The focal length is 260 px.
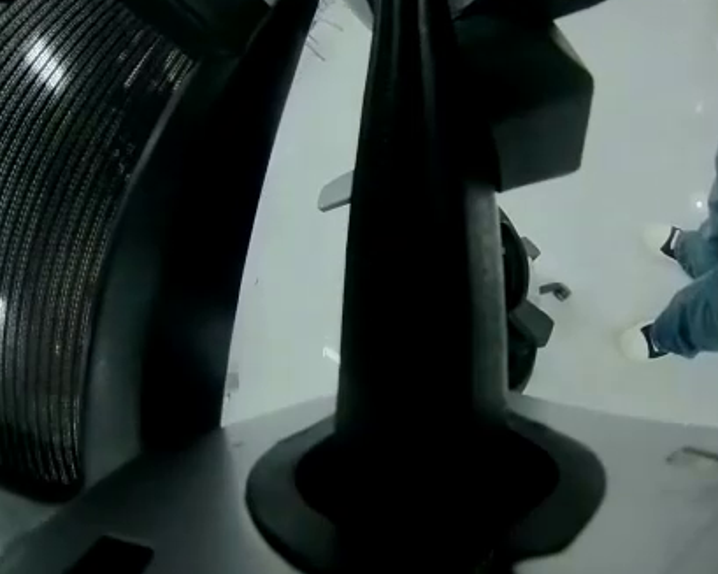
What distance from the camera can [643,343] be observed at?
56.1 centimetres

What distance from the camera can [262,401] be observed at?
6.210 feet

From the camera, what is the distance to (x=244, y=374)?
2.11 m

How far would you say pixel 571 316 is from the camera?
2.405 ft

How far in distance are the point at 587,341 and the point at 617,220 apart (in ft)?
1.47

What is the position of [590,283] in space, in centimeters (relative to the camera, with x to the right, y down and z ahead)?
(77.9, 0.9, 69.7)

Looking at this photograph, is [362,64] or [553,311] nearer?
[553,311]

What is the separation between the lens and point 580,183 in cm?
73.4

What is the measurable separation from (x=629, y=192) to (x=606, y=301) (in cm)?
41.6

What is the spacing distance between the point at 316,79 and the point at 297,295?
2.36 meters

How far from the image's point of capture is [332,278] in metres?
1.57

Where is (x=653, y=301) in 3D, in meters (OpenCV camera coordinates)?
(0.935, 0.080, 0.545)

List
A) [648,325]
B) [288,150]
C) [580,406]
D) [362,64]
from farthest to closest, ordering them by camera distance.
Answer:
[288,150], [362,64], [580,406], [648,325]

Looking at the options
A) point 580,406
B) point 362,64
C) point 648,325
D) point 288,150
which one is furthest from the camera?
point 288,150

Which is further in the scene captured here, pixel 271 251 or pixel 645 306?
pixel 271 251

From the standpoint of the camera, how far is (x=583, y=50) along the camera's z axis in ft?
2.29

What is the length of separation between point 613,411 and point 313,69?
3.81 m

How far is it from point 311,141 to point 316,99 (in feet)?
1.97

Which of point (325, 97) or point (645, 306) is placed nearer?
point (645, 306)

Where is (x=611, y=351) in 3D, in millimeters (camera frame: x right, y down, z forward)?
(808, 244, 630)

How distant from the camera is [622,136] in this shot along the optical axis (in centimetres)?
61.2

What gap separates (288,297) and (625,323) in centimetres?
181.6

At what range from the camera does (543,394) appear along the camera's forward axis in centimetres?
76.5
